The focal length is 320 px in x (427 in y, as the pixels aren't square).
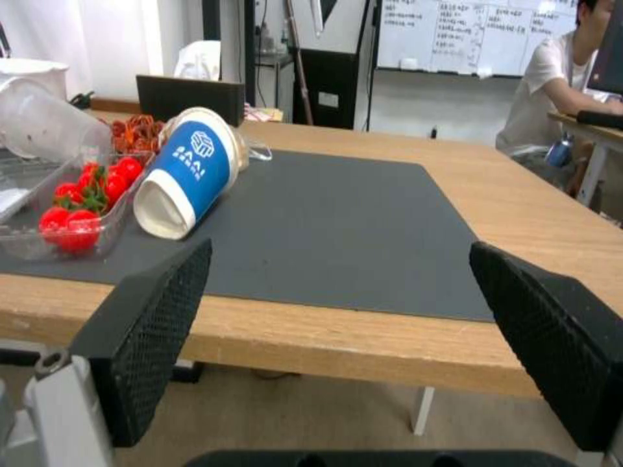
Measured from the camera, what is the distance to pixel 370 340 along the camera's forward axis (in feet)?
0.791

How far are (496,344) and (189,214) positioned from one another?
11.40 inches

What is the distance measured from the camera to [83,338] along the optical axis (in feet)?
0.212

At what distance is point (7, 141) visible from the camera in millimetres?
436

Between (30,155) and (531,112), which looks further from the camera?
(531,112)

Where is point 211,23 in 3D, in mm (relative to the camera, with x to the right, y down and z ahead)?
(-279, -443, 862)

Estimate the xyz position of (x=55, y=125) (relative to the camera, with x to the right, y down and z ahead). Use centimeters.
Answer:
(-36.0, -11.6, 43.4)

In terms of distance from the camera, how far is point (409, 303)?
0.279m

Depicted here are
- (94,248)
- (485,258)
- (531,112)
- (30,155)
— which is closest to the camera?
(485,258)

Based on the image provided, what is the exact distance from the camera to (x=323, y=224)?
0.390m

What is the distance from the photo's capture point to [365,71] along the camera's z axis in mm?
2641

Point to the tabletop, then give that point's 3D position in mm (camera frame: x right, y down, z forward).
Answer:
(538, 215), at (338, -23, 461)

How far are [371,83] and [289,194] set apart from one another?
2.220 metres

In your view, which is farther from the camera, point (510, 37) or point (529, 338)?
point (510, 37)

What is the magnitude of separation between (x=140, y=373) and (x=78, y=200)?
0.348 meters

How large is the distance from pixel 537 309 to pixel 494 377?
17.0 centimetres

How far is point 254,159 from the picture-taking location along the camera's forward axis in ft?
1.841

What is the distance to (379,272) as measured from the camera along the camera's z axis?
12.40 inches
